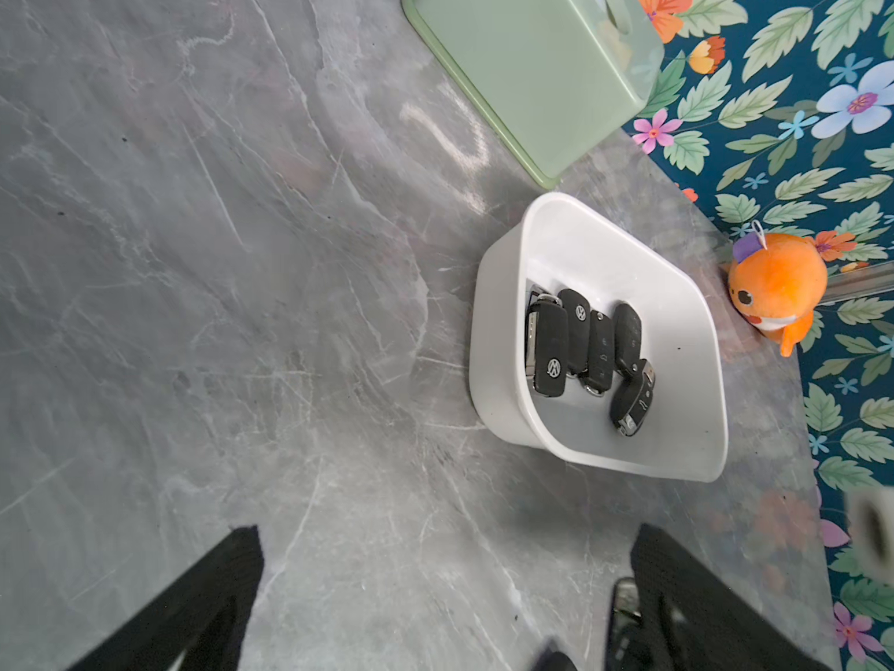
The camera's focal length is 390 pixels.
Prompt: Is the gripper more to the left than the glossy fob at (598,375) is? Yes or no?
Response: Yes.

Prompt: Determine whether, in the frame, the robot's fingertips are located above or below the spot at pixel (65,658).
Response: Above.

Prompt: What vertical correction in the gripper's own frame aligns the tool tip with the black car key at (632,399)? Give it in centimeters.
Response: 11.7 centimeters down.

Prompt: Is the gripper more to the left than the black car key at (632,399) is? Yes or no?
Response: Yes.

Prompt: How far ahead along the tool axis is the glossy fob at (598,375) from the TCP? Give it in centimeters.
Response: Roughly 20.5 centimeters.

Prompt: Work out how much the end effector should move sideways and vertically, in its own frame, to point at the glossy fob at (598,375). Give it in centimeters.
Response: 11.7 centimeters right / 9.0 centimeters down.

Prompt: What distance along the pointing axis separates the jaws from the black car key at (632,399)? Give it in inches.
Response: Roughly 8.3 inches.

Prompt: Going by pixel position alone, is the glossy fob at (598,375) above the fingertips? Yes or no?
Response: Yes.

